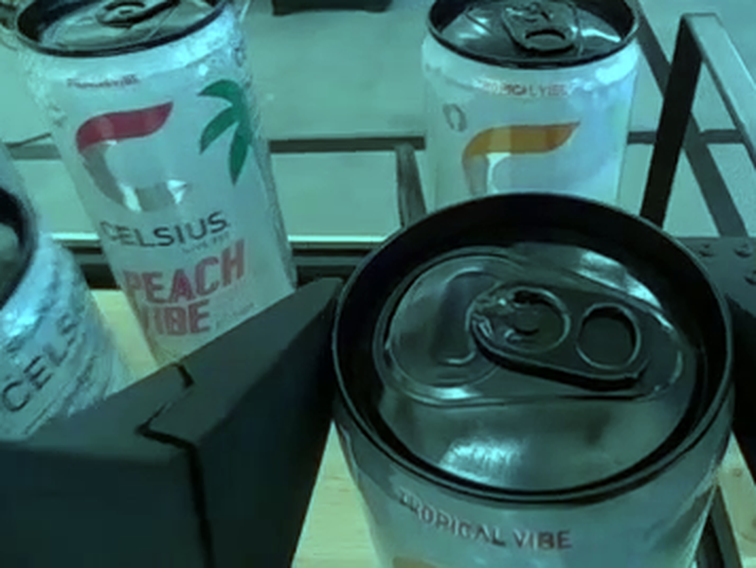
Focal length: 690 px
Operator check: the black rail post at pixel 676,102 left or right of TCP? right
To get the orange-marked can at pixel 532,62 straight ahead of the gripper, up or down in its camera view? up
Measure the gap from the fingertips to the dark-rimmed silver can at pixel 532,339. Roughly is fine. 18 mm
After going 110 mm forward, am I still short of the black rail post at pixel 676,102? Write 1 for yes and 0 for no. 1
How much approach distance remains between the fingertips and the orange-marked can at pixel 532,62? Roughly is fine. 64 mm
